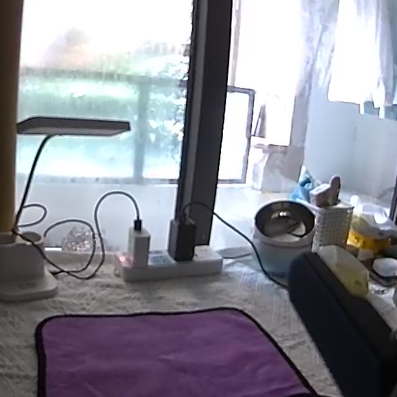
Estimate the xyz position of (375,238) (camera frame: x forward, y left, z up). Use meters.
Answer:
(0.770, -0.381, -0.093)

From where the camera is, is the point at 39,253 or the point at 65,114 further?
the point at 65,114

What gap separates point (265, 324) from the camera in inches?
21.36

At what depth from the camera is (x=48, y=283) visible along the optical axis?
0.551 metres

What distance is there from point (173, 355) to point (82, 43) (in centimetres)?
58.0

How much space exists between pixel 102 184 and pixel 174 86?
0.260 meters

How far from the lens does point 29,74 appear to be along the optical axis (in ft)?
2.141

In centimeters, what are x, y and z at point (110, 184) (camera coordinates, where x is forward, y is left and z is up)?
(80.4, 18.5, 2.9)

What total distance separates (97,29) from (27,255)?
0.453m

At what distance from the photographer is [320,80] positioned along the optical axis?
0.991m

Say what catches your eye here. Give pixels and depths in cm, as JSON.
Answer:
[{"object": "desk lamp", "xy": [25, 261], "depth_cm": 54.0}, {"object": "folded towel", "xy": [172, 364], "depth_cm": 42.8}]

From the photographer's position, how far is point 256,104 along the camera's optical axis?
905 mm

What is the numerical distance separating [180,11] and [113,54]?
180 mm

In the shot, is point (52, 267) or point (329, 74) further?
point (329, 74)

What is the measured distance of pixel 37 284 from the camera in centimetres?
54.0

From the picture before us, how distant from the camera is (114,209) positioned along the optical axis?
0.822 metres

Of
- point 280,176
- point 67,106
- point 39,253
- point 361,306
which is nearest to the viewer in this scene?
point 361,306

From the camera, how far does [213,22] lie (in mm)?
764
